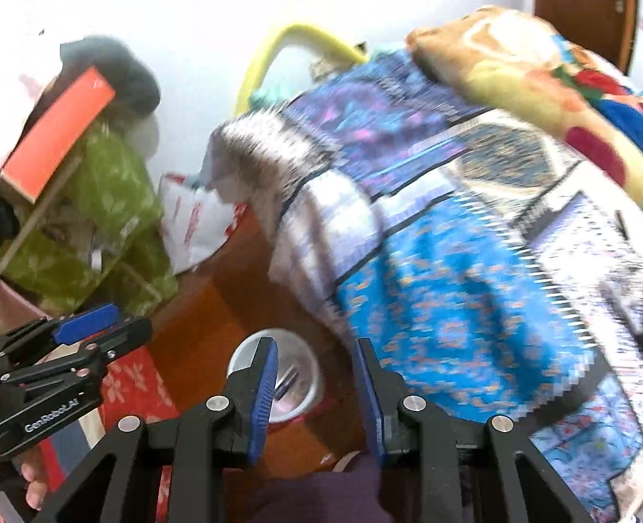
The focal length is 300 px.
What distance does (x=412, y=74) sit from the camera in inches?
21.19

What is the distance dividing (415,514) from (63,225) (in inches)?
28.89

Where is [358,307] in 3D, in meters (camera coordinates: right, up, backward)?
(0.043, -0.052, -0.334)

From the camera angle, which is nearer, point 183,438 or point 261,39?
point 183,438

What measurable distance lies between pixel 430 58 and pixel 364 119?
1.158 ft

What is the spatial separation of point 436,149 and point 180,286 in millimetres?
877

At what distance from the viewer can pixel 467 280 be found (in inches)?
10.77

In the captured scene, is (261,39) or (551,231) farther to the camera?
(261,39)

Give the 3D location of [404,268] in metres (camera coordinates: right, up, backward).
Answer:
(0.086, -0.007, -0.297)

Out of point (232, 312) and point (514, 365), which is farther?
point (232, 312)

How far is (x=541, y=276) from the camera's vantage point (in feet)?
0.808

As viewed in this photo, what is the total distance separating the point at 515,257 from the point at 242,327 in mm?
716

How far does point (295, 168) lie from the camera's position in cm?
34.0

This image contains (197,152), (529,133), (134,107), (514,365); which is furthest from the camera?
(197,152)

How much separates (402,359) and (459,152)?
0.935 feet

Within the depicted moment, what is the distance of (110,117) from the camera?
26.10 inches

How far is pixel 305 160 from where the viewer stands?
13.38 inches

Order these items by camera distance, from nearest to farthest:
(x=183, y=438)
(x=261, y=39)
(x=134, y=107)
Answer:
1. (x=183, y=438)
2. (x=134, y=107)
3. (x=261, y=39)

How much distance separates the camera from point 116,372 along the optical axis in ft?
1.795

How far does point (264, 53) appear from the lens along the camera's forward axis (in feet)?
2.819

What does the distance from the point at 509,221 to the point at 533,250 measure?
0.045m

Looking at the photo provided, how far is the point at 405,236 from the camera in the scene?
0.307 meters

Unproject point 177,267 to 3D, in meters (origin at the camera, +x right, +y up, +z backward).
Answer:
(-0.484, -0.015, -0.913)
